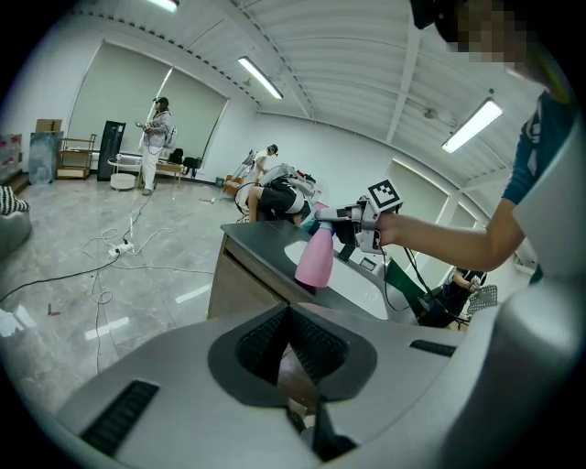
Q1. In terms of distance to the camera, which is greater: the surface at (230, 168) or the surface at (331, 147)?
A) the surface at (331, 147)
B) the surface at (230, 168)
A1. B)

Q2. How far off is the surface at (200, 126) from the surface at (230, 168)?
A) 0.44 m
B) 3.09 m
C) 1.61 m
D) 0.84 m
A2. C)

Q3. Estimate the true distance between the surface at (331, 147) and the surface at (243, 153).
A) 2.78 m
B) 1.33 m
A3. A)

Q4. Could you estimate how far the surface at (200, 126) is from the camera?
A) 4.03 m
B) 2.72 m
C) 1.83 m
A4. B)

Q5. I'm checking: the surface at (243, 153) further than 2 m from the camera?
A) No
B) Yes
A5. B)

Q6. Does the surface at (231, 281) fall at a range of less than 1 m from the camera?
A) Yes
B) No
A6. A)

